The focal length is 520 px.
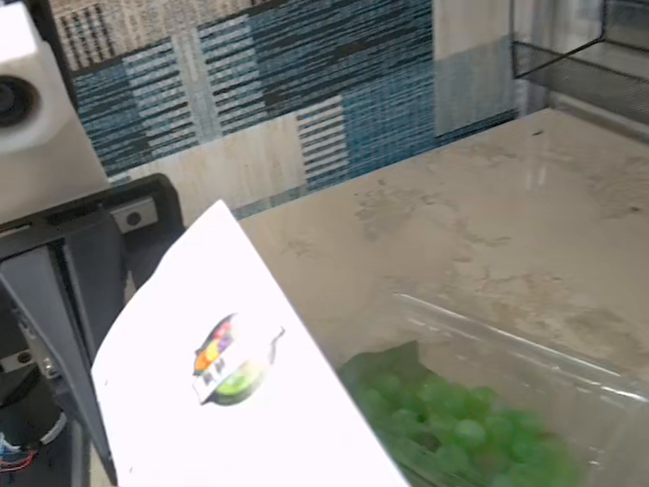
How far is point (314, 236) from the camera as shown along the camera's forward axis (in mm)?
711

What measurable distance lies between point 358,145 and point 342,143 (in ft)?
0.09

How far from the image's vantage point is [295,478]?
82 mm

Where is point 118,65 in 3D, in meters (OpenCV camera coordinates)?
(-0.272, -0.221, 0.668)

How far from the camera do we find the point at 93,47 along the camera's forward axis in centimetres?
64.6

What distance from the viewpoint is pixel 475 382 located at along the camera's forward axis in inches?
19.27

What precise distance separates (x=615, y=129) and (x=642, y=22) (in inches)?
4.68

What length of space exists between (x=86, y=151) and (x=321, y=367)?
136mm

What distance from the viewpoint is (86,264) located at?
0.556 ft

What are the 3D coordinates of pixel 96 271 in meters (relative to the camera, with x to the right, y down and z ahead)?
(-0.079, 0.009, 0.169)

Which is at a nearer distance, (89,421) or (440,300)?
(89,421)

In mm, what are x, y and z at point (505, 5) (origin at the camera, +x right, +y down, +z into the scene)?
(237, -306, 846)

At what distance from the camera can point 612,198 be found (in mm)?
682

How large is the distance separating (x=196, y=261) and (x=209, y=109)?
658mm

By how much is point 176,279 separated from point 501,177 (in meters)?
0.68

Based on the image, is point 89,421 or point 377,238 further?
point 377,238

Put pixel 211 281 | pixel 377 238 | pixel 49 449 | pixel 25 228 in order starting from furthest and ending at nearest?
1. pixel 377 238
2. pixel 49 449
3. pixel 25 228
4. pixel 211 281

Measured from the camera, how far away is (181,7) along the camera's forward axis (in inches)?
26.40

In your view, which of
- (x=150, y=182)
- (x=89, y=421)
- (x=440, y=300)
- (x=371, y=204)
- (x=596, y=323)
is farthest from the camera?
(x=371, y=204)

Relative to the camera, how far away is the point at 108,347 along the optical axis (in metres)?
0.14

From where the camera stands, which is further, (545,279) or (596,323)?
(545,279)

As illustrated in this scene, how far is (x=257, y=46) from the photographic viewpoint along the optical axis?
731 mm
